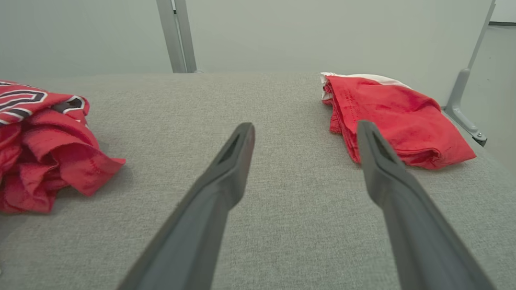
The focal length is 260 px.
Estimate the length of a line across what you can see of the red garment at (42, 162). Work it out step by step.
Actual size ≈ 10.8 cm
Edge pixels: (42, 212), (43, 90)
Size in the image = sqrt((43 - 42)^2 + (212 - 90)^2) = 122 px
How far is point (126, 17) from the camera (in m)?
0.710
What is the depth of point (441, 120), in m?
0.313
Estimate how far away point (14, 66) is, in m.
0.727
